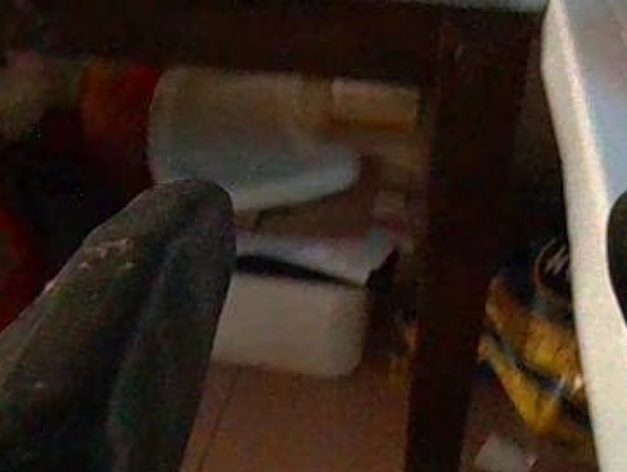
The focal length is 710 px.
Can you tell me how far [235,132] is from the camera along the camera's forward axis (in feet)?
3.367

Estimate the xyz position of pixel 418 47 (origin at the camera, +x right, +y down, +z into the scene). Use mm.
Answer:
(72, -128, 468)

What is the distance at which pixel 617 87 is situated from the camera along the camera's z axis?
11.46 inches

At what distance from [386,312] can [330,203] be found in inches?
7.82

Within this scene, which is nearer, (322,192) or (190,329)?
(190,329)

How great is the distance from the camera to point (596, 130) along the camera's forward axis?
0.268m

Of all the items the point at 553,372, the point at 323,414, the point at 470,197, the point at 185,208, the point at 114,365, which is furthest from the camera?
the point at 323,414

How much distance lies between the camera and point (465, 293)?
23.65 inches

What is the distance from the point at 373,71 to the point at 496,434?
24.37 inches

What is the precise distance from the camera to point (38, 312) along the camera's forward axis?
0.071 metres

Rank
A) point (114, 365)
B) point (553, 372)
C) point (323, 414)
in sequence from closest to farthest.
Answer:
point (114, 365)
point (553, 372)
point (323, 414)

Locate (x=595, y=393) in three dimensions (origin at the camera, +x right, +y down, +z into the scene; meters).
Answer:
(0.080, 0.045, 0.198)

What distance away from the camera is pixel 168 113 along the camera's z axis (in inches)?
42.19

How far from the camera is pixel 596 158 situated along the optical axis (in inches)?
10.01

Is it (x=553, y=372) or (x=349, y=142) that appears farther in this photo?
(x=349, y=142)

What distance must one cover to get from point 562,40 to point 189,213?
32.0 centimetres

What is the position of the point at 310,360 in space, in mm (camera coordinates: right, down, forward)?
(-3, 172, 1001)

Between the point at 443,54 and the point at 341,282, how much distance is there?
483 mm

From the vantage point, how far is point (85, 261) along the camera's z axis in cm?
7.6

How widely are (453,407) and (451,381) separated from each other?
0.043 meters

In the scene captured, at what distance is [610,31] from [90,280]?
33.3cm

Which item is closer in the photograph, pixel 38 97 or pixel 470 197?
pixel 470 197

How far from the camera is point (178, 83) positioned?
3.738 ft
